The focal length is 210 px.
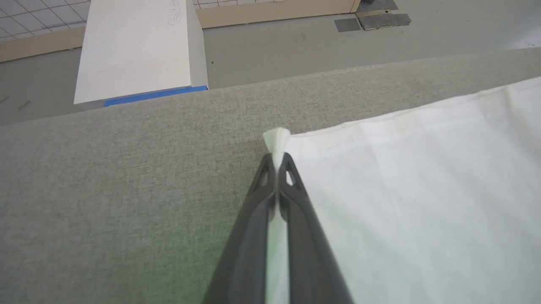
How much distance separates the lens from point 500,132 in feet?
0.437

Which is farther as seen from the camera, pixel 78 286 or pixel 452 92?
pixel 452 92

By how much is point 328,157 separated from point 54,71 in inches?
32.28

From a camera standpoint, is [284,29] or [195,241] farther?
[284,29]

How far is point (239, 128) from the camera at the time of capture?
0.139 metres

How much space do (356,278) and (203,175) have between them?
10.0 centimetres

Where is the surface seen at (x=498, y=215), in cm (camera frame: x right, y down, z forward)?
(13.4, 4.2, 11.4)

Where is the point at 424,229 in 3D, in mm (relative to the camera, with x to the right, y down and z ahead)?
(85, 47, 112)

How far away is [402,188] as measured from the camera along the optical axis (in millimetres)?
120

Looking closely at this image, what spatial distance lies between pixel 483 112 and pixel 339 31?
1.929ft

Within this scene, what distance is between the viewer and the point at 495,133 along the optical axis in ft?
0.435

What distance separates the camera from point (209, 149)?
0.132m

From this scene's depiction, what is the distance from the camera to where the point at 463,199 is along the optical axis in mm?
118

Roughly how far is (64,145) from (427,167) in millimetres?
240

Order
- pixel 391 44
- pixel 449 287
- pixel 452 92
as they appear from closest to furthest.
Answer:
pixel 449 287
pixel 452 92
pixel 391 44

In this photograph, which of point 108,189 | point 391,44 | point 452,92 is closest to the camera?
point 108,189

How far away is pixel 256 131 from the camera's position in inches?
5.42

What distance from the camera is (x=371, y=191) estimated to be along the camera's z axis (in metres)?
0.119

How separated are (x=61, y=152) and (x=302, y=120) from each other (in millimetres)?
166

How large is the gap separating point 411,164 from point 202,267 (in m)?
0.134

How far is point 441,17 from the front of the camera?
657 mm

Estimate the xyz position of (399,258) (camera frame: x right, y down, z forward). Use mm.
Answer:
(69, 60, 107)
